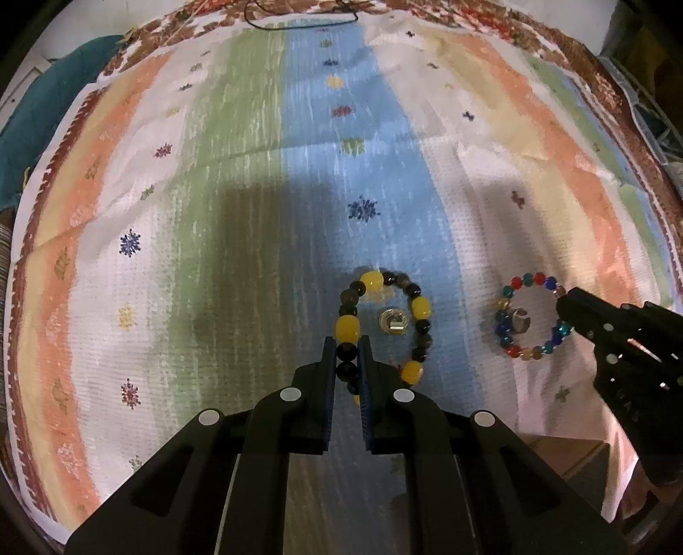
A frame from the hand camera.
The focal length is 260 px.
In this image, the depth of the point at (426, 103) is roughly 21.7 cm.
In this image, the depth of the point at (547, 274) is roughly 16.9 cm.
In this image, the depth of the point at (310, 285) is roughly 16.3 cm.
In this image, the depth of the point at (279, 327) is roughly 15.3 cm.
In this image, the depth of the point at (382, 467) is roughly 13.2 cm.
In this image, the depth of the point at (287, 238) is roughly 17.1 cm.
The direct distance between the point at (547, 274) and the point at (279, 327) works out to 20.8 cm.
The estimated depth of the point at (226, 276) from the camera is 16.0 cm.
